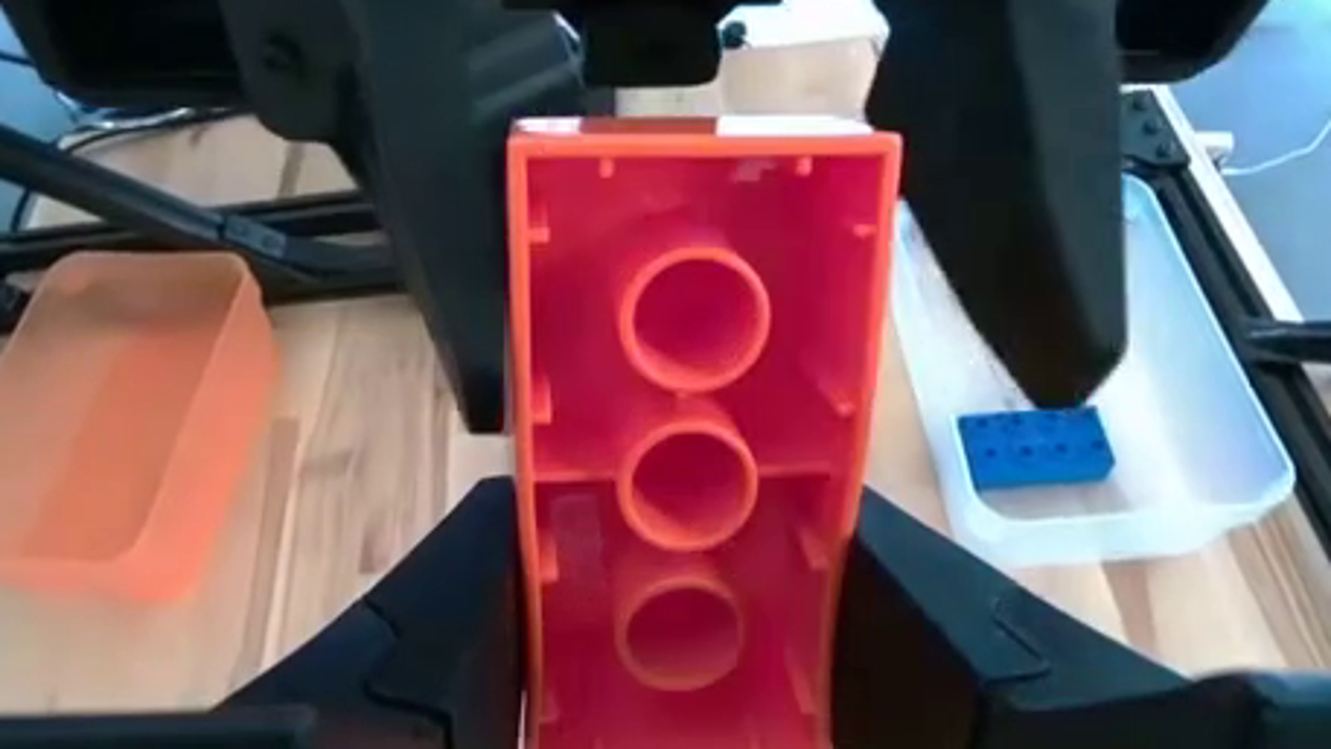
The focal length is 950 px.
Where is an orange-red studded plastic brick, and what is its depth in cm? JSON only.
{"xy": [703, 225], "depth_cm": 8.2}
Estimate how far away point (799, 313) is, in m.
0.084
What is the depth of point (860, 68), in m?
0.623
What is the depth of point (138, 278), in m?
0.548
